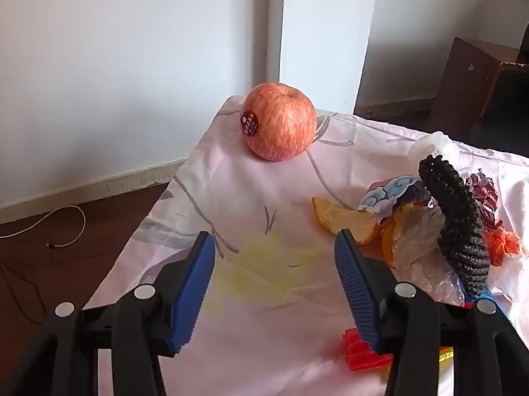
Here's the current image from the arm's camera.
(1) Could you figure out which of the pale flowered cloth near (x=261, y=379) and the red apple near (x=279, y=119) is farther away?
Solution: the red apple
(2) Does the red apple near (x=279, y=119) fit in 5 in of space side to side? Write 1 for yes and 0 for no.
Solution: 1
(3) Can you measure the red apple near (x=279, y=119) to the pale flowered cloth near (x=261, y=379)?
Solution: 8.7 in
